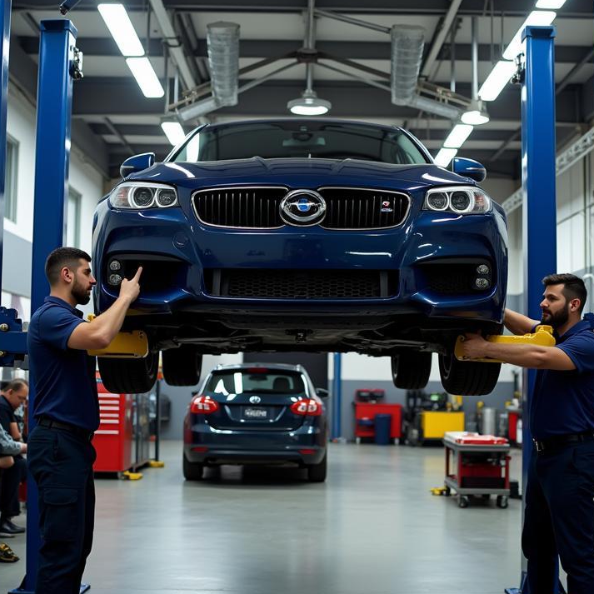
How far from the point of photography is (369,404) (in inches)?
735

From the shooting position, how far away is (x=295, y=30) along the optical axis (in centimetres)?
1228

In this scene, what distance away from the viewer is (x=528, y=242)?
16.9 feet

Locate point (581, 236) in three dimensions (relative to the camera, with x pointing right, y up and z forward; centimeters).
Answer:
(514, 110, 1601)

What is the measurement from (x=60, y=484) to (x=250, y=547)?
3133mm

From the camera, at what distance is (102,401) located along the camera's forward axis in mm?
10840

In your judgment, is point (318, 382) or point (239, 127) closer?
point (239, 127)

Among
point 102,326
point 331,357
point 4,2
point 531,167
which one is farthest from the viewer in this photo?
point 331,357

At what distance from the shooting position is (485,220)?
346 cm

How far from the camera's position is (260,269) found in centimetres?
340

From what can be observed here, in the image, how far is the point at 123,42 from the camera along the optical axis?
349 inches

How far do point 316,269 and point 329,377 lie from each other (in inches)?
635

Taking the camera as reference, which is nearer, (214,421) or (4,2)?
(4,2)

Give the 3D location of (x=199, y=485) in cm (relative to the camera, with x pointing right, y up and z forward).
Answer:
(-110, -213, 1021)

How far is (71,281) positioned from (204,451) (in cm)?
610

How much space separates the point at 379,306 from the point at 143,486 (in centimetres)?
736

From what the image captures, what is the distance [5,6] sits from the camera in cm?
416

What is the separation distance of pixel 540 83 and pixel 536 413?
88.6 inches

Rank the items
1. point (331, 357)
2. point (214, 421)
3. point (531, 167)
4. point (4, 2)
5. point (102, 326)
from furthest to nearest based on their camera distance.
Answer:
point (331, 357)
point (214, 421)
point (531, 167)
point (4, 2)
point (102, 326)

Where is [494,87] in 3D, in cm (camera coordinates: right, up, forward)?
(215, 228, 964)

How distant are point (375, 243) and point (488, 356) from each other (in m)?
0.67

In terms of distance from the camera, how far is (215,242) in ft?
11.2

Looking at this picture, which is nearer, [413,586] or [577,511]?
[577,511]
